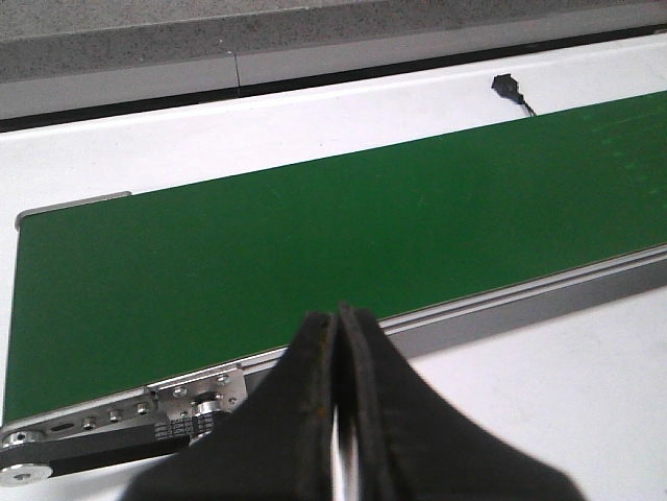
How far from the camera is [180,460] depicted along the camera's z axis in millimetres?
62

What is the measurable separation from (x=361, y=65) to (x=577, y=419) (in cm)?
40.9

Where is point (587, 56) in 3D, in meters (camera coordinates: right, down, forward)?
(0.306, -0.206, 0.624)

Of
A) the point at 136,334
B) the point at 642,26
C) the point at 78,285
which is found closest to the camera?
the point at 136,334

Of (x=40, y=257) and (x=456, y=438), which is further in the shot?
(x=40, y=257)

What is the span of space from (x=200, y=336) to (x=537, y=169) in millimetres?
279

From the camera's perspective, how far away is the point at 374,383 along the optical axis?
84 millimetres

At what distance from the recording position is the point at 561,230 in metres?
0.363

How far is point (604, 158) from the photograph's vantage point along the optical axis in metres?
0.410

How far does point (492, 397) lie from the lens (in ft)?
1.172

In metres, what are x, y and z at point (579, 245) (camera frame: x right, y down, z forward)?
(0.169, 0.013, 0.354)

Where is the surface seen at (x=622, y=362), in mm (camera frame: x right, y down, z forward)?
(210, 98, 375)

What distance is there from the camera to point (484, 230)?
1.187 feet

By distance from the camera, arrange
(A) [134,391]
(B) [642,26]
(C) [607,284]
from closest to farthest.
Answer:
(A) [134,391]
(C) [607,284]
(B) [642,26]

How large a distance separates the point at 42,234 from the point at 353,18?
34.8 cm

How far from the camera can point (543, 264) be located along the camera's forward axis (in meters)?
0.344

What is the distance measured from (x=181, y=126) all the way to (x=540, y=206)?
1.160ft

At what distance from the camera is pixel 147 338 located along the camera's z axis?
30.7 centimetres

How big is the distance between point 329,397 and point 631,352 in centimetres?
37.3

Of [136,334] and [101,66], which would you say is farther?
[101,66]

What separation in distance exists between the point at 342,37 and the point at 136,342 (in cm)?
37.1

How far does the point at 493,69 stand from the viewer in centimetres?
60.4

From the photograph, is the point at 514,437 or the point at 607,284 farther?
the point at 607,284
